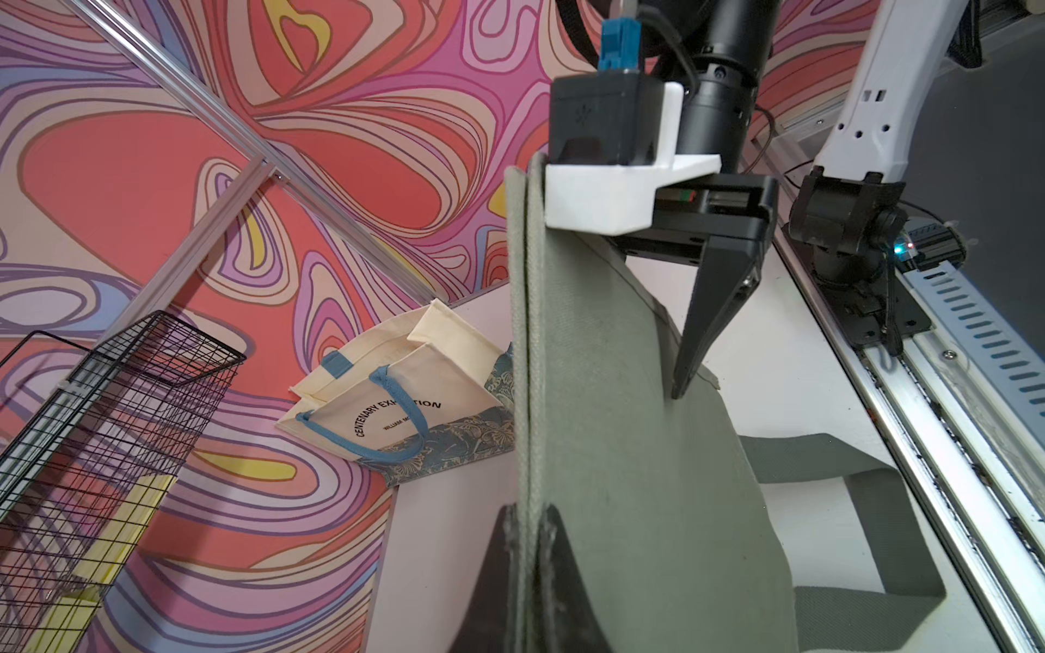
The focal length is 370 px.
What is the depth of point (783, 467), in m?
0.39
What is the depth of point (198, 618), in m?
0.45
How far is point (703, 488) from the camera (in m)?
0.19
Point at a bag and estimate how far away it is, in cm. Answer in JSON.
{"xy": [400, 406], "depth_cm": 49.0}
